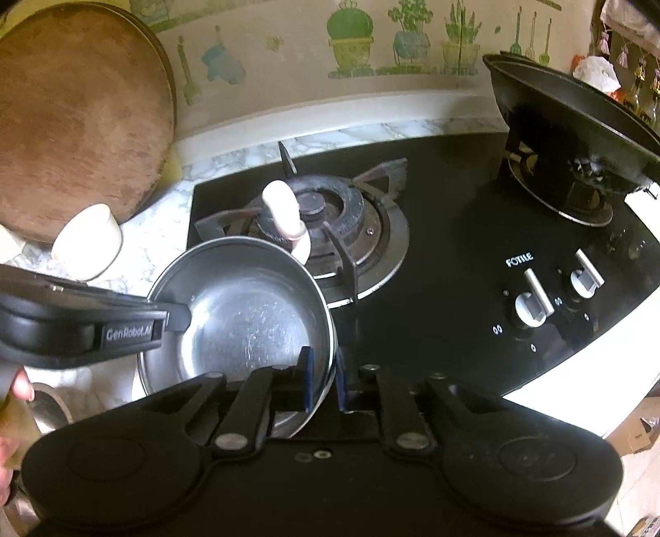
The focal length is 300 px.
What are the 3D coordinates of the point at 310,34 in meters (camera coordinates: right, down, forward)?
(-0.021, -0.398, 0.378)

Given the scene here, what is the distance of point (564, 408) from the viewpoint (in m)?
0.20

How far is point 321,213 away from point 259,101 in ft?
0.98

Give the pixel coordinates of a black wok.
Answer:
(573, 132)

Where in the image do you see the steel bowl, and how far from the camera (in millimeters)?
(243,318), 192 millimeters

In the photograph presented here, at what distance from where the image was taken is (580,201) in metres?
0.32

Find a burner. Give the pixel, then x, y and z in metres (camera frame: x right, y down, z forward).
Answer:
[317, 211], at (-0.006, -0.071, 0.307)

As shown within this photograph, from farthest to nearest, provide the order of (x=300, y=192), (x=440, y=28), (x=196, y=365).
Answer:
(x=440, y=28)
(x=300, y=192)
(x=196, y=365)

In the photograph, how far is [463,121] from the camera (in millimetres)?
526

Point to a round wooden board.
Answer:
(78, 120)

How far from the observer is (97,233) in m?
0.32

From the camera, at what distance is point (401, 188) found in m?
0.34

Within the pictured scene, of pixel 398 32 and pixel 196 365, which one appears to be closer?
pixel 196 365

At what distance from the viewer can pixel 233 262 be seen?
0.19 meters

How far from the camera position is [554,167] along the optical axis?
304 millimetres

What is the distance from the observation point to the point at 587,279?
9.36 inches

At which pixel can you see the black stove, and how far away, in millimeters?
(454, 231), 330 millimeters

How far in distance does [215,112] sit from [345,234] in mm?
357

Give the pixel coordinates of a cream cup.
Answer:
(88, 239)

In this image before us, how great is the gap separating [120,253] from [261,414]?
1.384 feet

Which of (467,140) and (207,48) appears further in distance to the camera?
(467,140)

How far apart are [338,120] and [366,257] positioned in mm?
341

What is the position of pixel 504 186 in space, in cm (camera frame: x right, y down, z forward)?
(26.5, -13.9, 37.8)
